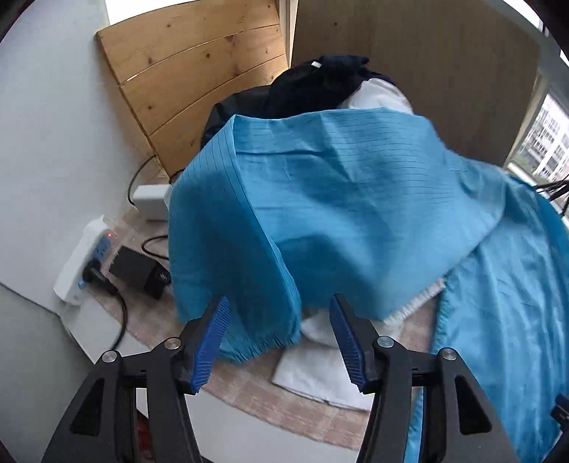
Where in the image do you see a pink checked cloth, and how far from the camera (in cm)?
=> (x=282, y=405), 15 centimeters
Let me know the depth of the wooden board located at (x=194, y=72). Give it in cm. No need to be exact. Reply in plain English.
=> The wooden board located at (x=194, y=72) has a depth from the camera of 28 centimeters.
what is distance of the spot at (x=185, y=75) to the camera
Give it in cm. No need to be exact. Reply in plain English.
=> From the viewpoint of this photo, the spot at (x=185, y=75) is 27 centimeters away.
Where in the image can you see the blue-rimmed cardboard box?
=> I don't see any blue-rimmed cardboard box in this image.
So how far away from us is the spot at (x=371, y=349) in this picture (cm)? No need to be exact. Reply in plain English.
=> Seen from the camera, the spot at (x=371, y=349) lies at a depth of 7 centimeters.
